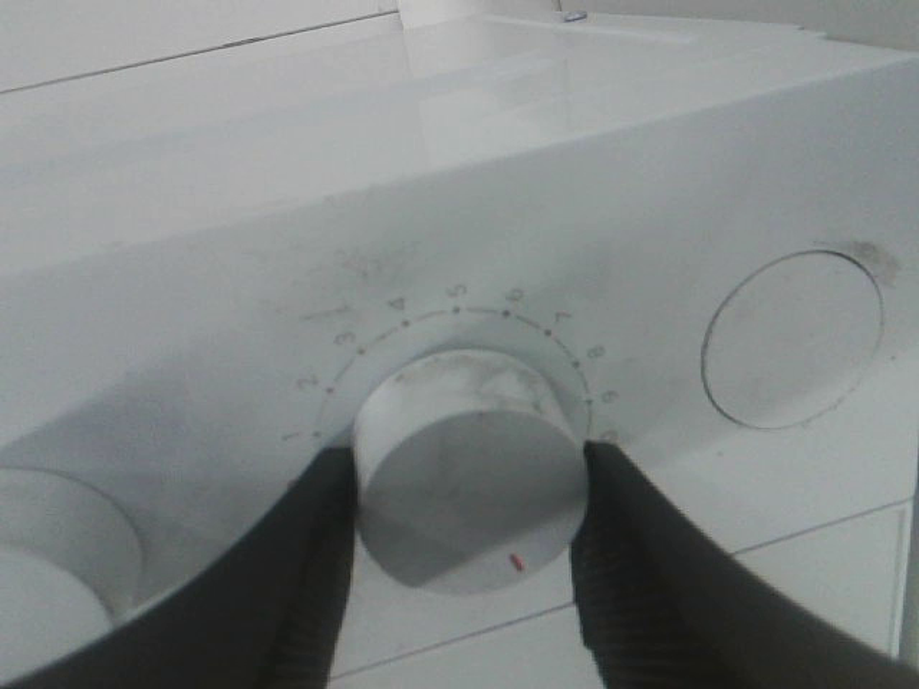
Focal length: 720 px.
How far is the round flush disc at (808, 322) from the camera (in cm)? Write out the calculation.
Physical span: about 3.6 cm
Edge pixels: (719, 412), (864, 267)
Span in pixels = sqrt((864 - 719)^2 + (412 - 267)^2) = 205 px
Distance = focal length * physical span / span in pixels = 720 * 3.6 / 205 = 12.6 cm
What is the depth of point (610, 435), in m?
0.131
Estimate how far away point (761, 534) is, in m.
0.149
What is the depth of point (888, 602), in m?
0.167
